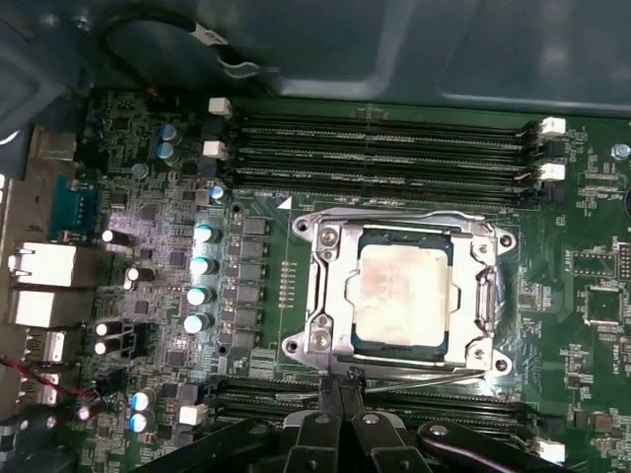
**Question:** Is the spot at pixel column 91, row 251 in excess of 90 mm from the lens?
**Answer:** yes

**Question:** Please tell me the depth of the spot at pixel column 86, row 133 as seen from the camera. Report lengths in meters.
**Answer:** The spot at pixel column 86, row 133 sits about 0.188 m away.

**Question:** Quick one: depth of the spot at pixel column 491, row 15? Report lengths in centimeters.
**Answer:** The camera is 12.7 cm from the spot at pixel column 491, row 15.

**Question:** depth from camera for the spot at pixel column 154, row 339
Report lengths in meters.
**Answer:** Around 0.183 m.

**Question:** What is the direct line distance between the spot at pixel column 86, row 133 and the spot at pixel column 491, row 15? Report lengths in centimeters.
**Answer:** Approximately 18.1 cm.

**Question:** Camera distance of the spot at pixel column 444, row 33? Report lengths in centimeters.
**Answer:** 13.9 cm from the camera.

